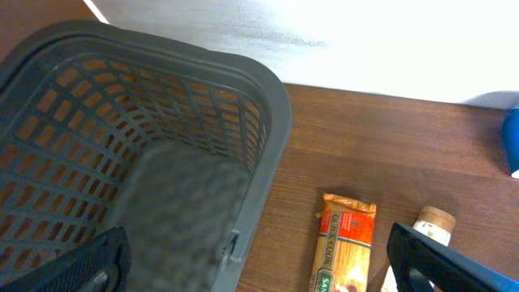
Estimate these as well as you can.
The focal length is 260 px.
Question: The grey basket at (268,106): nearer than 0.09 meters to the end effector's fingertips?
Answer: no

